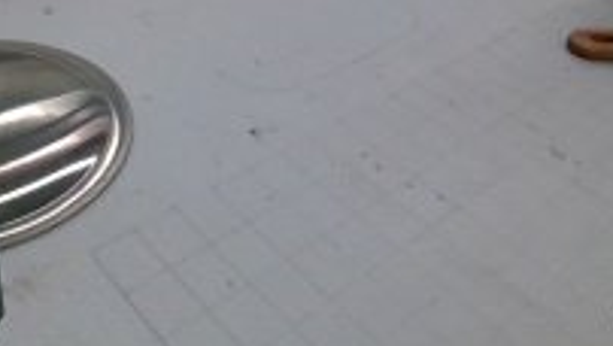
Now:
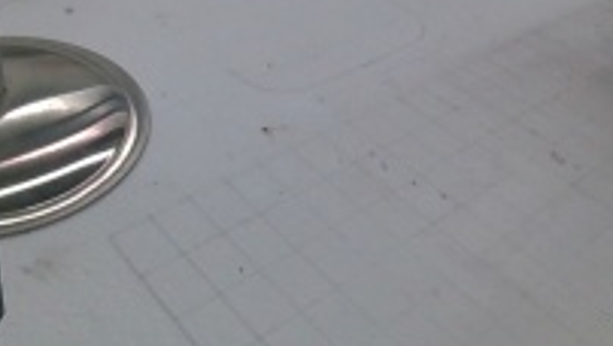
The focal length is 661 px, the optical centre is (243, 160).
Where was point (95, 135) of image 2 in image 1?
[75, 142]
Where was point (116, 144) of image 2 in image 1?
[98, 151]
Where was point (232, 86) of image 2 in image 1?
[218, 86]
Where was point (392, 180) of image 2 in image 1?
[387, 182]
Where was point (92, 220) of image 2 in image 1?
[73, 234]
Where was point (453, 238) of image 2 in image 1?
[451, 242]
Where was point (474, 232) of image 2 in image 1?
[473, 235]
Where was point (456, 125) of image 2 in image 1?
[452, 122]
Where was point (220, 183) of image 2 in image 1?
[206, 191]
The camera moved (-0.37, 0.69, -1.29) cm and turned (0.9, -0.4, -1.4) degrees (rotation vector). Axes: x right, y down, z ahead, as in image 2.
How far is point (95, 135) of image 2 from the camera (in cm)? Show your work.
In image 1: (75, 142)
Lens distortion: small
Corrected for the turn = (75, 142) rotated by (-0.9, 0.4, 1.4) degrees = (80, 148)
Shift in x = 80 − 95 = -15 px
Pixels from centre = 80 − 243 = -163 px
Depth = (focal length × move right − pixels from centre × move ahead) / shift = (661 × (-0.37) − (-163) × (-1.29)) / (-15) = (-244.57 − 210.27) / (-15) = -454.84 / (-15) = 30.3 cm
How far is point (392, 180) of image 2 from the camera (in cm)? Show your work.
In image 1: (387, 182)
Lens distortion: small
Corrected for the turn = (387, 182) rotated by (-0.9, 0.4, 1.4) degrees = (391, 196)
Shift in y = 196 − 180 = 16 px
Pixels from centre = 196 − 160 = 36 px
Depth = (focal length × move down − pixels from centre × move ahead) / shift = (661 × 0.69 − 36 × (-1.29)) / 16 = (456.09 − (-46.44)) / 16 = 502.53 / 16 = 31.4 cm
